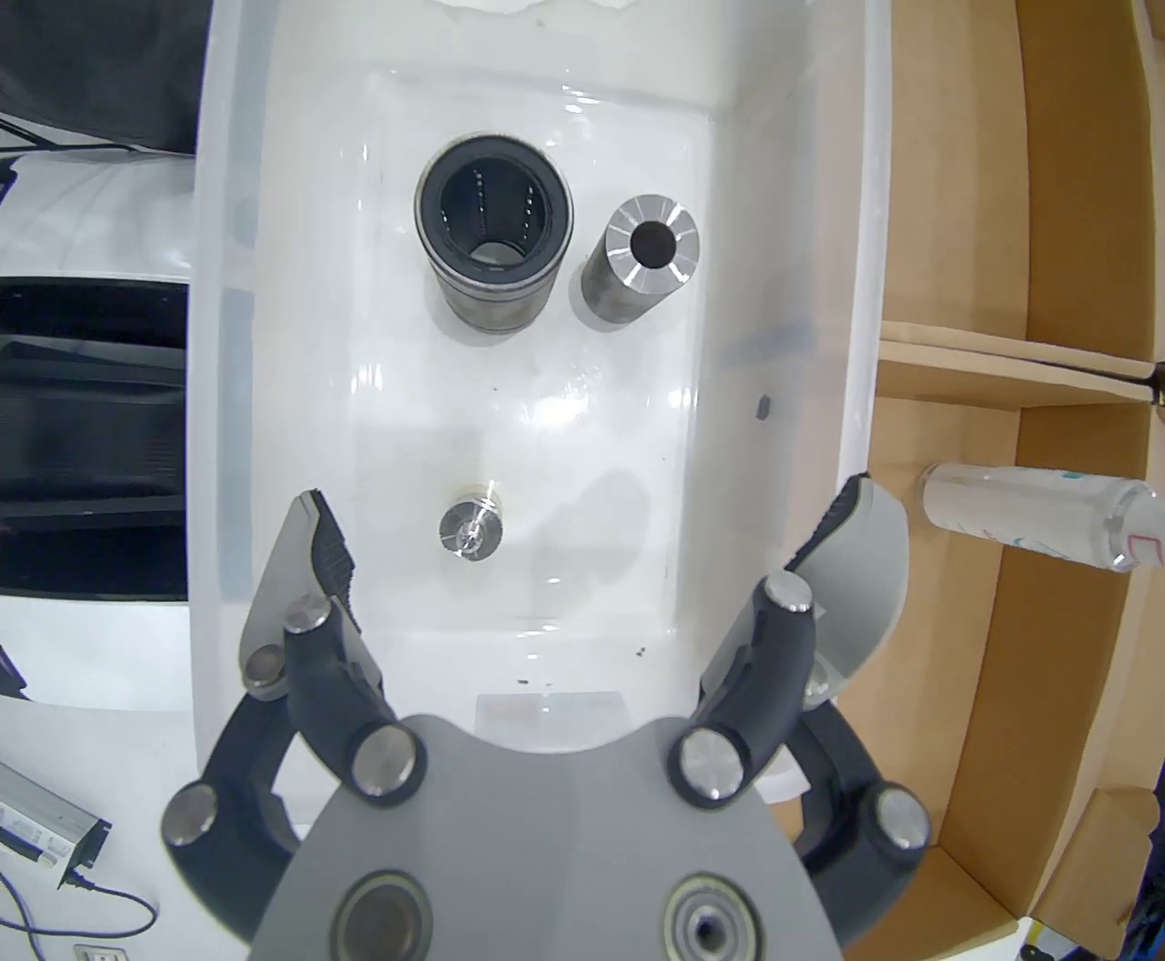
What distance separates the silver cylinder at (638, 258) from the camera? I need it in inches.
6.9 inches
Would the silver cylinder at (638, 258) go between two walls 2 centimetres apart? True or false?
False
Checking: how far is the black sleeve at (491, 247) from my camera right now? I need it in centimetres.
19.6 centimetres
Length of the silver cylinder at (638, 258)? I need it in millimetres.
57 millimetres
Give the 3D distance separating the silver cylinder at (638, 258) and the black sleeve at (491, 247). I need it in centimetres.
6.8 centimetres
